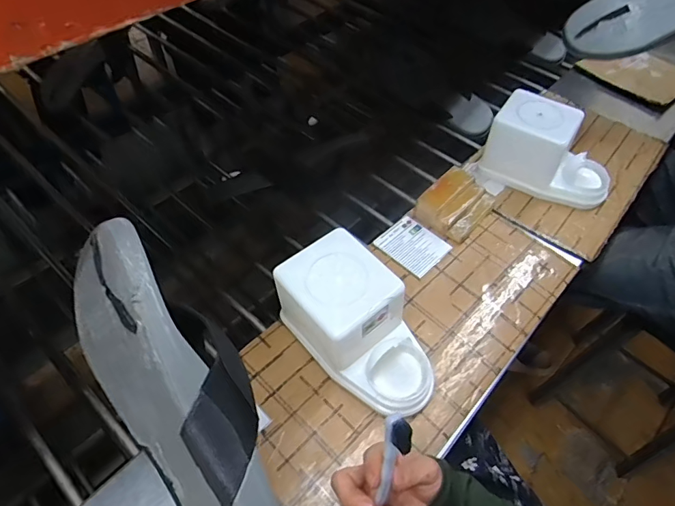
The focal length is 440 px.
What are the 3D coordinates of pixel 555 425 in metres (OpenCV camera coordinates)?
(0.628, 0.495, 1.219)

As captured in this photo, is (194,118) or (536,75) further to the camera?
(194,118)

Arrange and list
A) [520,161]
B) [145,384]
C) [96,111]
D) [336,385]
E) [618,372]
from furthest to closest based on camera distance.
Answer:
[618,372]
[96,111]
[520,161]
[336,385]
[145,384]

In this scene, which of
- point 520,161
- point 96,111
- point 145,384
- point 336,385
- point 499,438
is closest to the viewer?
point 145,384

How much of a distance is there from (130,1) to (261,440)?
1.286 ft

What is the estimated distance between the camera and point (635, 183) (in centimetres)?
68.3

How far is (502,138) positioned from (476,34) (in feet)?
1.909

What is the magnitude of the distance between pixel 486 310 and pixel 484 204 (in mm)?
174

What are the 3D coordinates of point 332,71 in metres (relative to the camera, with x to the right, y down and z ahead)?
(-0.011, -0.522, 1.278)

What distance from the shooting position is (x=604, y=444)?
3.808 feet

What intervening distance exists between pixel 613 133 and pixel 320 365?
2.241 ft

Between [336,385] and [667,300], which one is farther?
[667,300]

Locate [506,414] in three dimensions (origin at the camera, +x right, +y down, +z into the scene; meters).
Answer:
(0.477, 0.455, 1.209)

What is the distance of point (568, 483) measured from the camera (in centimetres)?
112.3

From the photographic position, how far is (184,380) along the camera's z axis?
0.985ft

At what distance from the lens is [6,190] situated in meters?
1.102

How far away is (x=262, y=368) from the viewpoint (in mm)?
509

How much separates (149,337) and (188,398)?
0.047m

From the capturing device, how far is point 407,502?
39.4 cm

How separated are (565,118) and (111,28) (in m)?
0.602

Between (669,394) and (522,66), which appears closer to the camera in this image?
(522,66)

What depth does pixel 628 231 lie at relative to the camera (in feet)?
2.528

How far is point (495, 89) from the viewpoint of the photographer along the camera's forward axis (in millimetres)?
929
